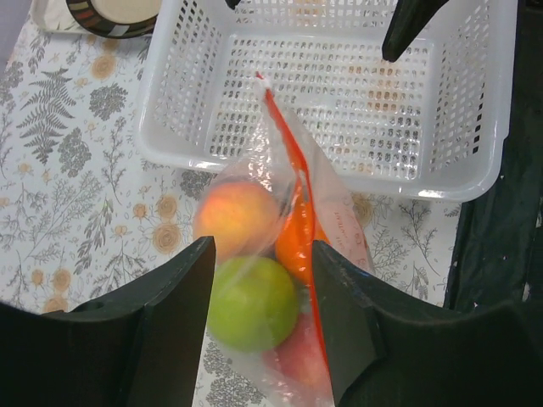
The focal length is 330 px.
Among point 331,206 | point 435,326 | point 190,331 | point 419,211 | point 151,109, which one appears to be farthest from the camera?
point 419,211

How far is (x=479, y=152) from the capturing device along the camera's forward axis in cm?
28.7

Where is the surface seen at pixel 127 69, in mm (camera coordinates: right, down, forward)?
(-204, -204, 491)

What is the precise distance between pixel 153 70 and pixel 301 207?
0.24 metres

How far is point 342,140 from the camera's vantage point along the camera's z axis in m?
0.41

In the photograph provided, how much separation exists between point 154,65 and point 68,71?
24.9cm

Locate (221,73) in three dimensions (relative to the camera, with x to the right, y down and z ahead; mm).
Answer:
(-60, -183, 455)

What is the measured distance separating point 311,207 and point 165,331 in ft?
0.54

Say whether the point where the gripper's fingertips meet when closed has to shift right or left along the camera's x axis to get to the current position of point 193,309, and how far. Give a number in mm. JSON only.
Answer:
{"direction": "left", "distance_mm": 22}

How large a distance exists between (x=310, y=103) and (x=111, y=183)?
29.1cm

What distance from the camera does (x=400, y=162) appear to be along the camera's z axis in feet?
1.29

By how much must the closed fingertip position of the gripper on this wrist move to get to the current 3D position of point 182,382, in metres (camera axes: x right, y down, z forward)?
(-0.023, 0.033, -0.053)

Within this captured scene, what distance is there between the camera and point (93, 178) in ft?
1.53

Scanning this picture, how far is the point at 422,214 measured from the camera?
1.241ft

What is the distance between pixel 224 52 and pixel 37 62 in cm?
31.5

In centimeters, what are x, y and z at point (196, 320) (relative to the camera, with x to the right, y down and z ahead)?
(-2.3, 3.9, 11.3)

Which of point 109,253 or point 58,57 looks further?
point 58,57

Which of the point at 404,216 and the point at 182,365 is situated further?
the point at 404,216

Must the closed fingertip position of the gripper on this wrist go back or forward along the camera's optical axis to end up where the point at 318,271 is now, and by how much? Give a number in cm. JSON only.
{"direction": "back", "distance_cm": 2.1}

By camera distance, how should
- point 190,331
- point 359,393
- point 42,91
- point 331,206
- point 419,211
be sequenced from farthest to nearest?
point 42,91 > point 419,211 > point 331,206 > point 190,331 > point 359,393

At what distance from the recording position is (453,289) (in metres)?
0.36

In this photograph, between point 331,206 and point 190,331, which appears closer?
point 190,331

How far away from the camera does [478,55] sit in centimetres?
31.9

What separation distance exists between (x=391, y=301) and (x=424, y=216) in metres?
0.33

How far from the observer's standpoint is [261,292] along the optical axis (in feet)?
0.77

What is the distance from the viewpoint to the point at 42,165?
0.49 meters

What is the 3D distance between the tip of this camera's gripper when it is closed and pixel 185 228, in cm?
29.5
